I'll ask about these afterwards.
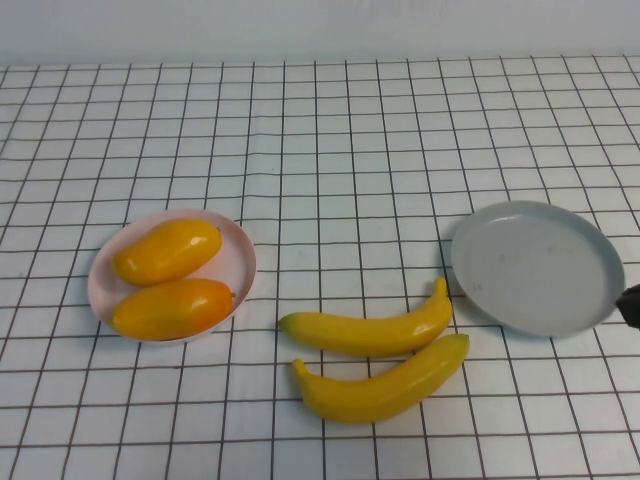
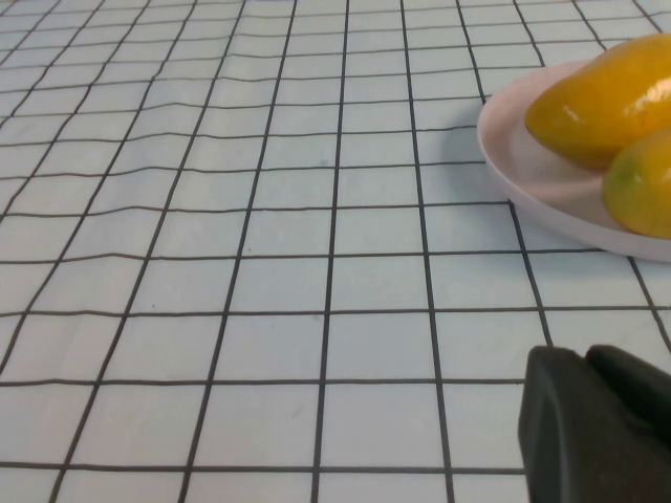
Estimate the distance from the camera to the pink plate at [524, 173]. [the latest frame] 35.9 cm
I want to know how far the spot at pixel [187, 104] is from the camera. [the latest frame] 45.6 cm
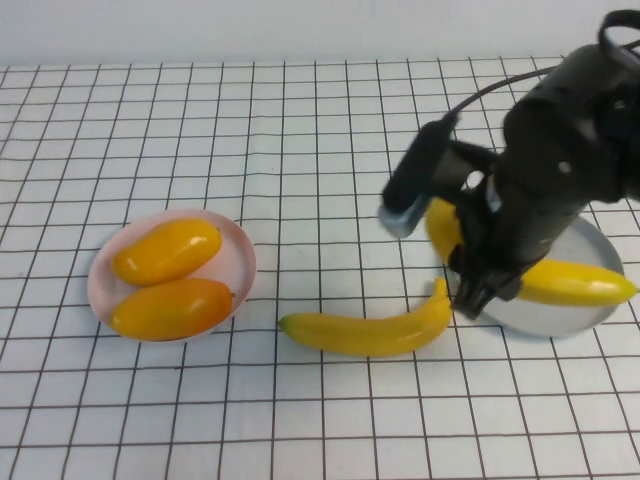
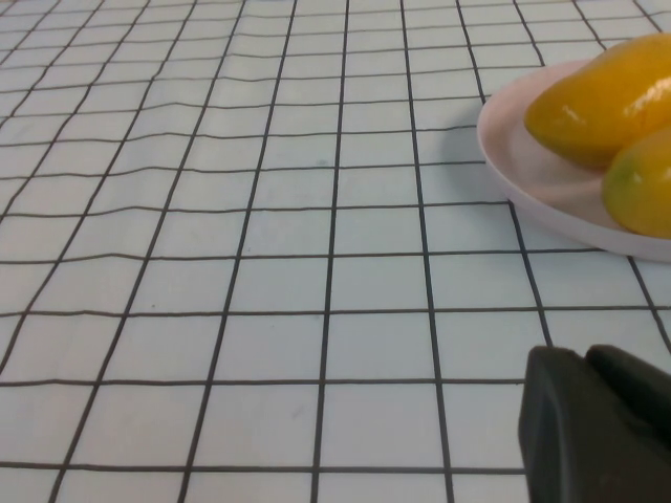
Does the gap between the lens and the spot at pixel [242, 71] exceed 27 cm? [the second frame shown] Yes
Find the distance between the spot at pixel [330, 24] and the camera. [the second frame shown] 53.9 cm
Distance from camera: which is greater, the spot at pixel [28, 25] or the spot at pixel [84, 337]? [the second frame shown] The spot at pixel [28, 25]
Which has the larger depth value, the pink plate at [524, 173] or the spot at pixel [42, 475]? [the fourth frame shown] The pink plate at [524, 173]
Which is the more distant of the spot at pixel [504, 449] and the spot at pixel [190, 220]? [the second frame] The spot at pixel [190, 220]
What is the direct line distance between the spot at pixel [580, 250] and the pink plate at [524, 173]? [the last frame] 6.6 cm
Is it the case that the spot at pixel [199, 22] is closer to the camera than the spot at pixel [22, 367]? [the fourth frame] No
